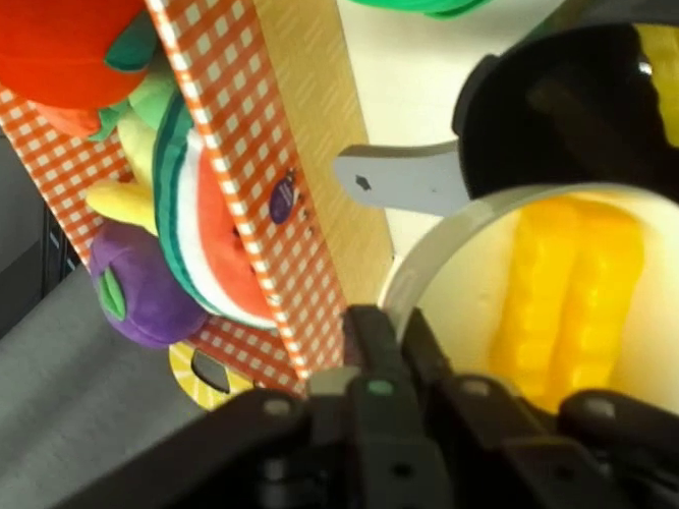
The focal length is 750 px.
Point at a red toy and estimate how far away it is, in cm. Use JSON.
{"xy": [41, 13], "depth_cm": 27.3}
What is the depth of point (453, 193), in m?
0.247
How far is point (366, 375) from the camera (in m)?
0.132
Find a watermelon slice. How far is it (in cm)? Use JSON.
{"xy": [193, 222], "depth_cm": 31.7}
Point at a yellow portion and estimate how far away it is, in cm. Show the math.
Location: (570, 298)
Endpoints: (506, 293), (627, 318)
Apparent size = √((627 − 506)² + (318 − 293)²) = 124 px
Actual size ≈ 2.9 cm
Depth = focal length × actual size ÷ apparent size = 750 × 2.9 ÷ 124 = 17.5 cm
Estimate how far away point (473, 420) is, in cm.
11.8
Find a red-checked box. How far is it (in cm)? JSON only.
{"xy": [224, 79], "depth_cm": 26.9}
